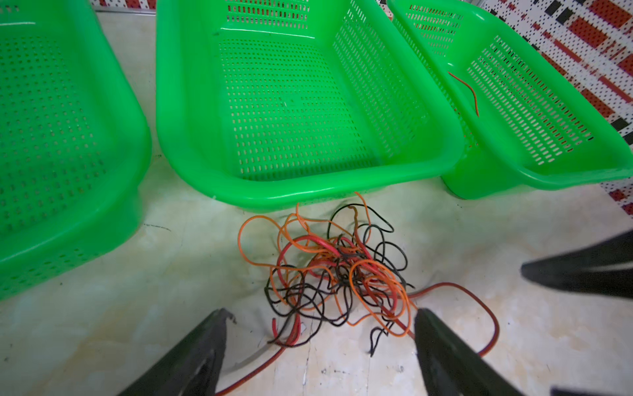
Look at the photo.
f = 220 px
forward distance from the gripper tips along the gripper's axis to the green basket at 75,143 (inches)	6.1
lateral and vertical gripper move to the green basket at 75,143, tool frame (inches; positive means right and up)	[-9.4, 1.3]
